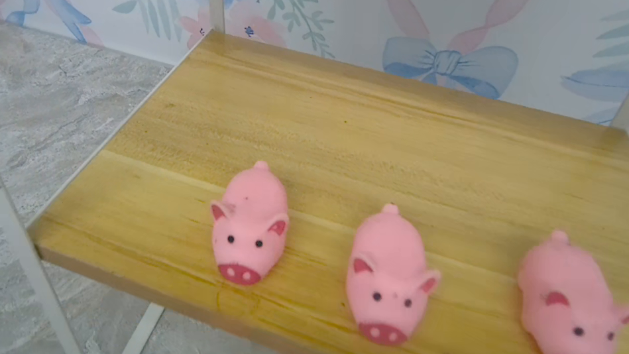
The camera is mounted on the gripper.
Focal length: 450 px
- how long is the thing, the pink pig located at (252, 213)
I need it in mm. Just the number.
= 46
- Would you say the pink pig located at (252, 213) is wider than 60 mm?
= no
